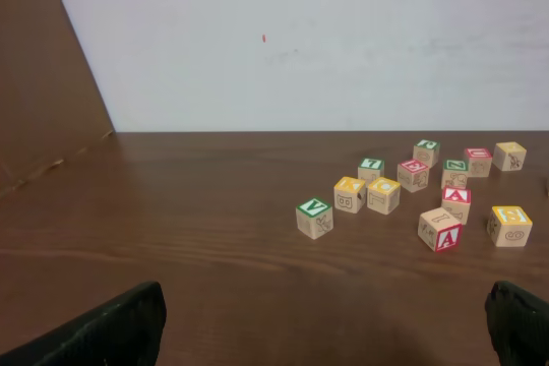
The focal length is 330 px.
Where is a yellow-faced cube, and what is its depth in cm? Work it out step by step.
Position in the image: (384, 188)
Edges: (382, 212), (385, 178)
Apparent size = √((385 − 382)² + (212 − 178)²) = 34 px
Physical size ≈ 4.1 cm
Distance from the camera = focal length × physical size ÷ apparent size = 330 × 4.1 ÷ 34 = 39.8 cm
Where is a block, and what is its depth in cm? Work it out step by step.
Position in the image: (440, 227)
Edges: (424, 213), (455, 245)
Apparent size = √((455 − 424)² + (245 − 213)²) = 45 px
Physical size ≈ 4.6 cm
Distance from the camera = focal length × physical size ÷ apparent size = 330 × 4.6 ÷ 45 = 33.7 cm
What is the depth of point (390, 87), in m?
0.569
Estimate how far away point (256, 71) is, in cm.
58.6
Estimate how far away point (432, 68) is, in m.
0.544
